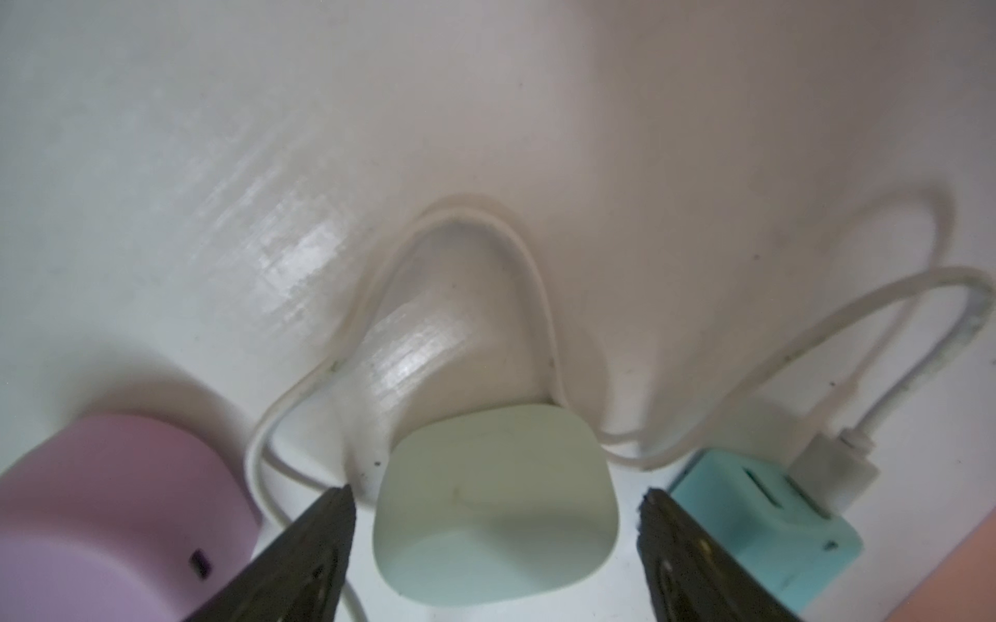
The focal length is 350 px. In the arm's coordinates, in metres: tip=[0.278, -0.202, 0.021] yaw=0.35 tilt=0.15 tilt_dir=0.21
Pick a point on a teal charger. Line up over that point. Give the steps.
Teal charger: at (790, 545)
Spot straight below the gripper: (496, 506)
Gap right in the image ≈ 0.073 m
Gap up in the image ≈ -0.002 m
Image right, in the arm's axes = (cos(yaw), sin(yaw)) = (cos(0.35), sin(0.35)) = (0.939, 0.343)
Image up, in the arm's axes = (-sin(yaw), cos(yaw)) = (-0.343, 0.939)
Move = gap right * image right + gap up * image up = 0.073 * (0.939, 0.343) + (-0.002) * (-0.343, 0.939) = (0.069, 0.023) m
New position = tip + move = (0.278, -0.202) + (0.069, 0.023) = (0.347, -0.179) m
Length of the move = sqrt(0.069^2 + 0.023^2) = 0.073 m
Already lined up (within 0.02 m)? 0.073 >= 0.02, so no
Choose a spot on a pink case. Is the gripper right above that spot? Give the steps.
Pink case: at (129, 523)
Spot straight below the gripper: (496, 506)
Gap right in the image ≈ -0.076 m
Gap up in the image ≈ 0.020 m (measured parallel to the ground, though from here the point appears below the landing spot)
Image right, in the arm's axes = (cos(yaw), sin(yaw)) = (cos(0.35), sin(0.35)) = (0.939, 0.343)
Image up, in the arm's axes = (-sin(yaw), cos(yaw)) = (-0.343, 0.939)
Move = gap right * image right + gap up * image up = -0.076 * (0.939, 0.343) + 0.020 * (-0.343, 0.939) = (-0.078, -0.007) m
New position = tip + move = (0.278, -0.202) + (-0.078, -0.007) = (0.200, -0.209) m
Length of the move = sqrt((-0.078)^2 + (-0.007)^2) = 0.078 m
Lined up (within 0.02 m)? 0.078 >= 0.02, so no
